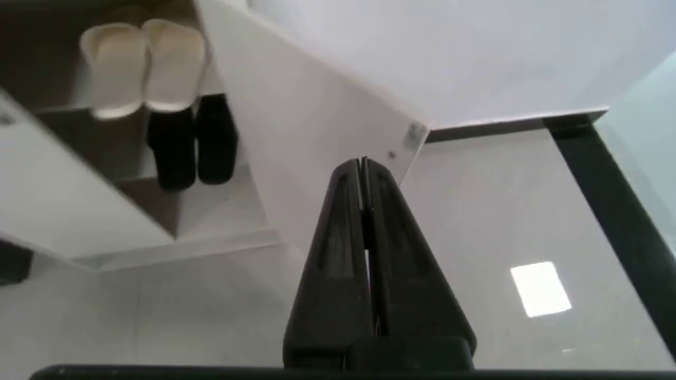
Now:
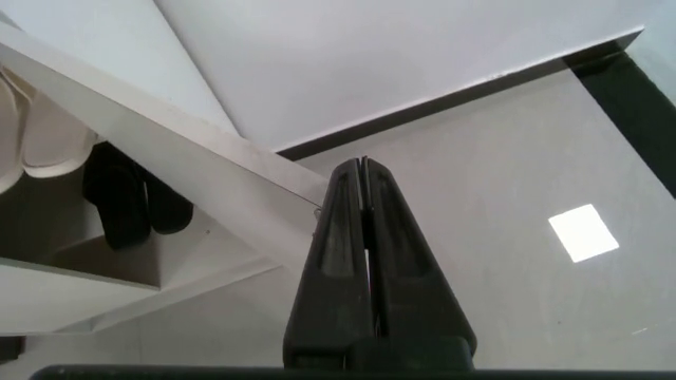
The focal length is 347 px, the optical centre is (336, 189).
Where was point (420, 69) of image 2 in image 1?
[430, 102]
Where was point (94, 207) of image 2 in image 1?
[151, 152]
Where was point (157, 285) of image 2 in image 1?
[174, 235]
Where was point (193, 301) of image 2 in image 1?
[196, 261]
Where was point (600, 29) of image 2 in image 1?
[576, 102]
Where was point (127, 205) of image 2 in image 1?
[182, 155]
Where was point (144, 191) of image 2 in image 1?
[194, 148]
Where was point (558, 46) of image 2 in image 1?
[541, 109]
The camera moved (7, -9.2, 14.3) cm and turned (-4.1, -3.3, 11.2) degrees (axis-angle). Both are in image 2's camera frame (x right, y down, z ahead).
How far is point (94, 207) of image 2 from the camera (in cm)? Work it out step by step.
Match in image 1: (151, 152)
Lens distortion: small
With the camera's turn undone = (151, 152) rotated by (4.1, 3.3, -11.2) degrees = (169, 162)
Shift in x = 169 − 94 = 75 px
Pixels from centre = 169 − 336 = -167 px
Depth = (focal length × move right − pixels from centre × move ahead) / shift = (347 × 7 − (-167) × 14.3) / 75 = (2429 − (-2388.1)) / 75 = 4817.1 / 75 = 64.2 cm
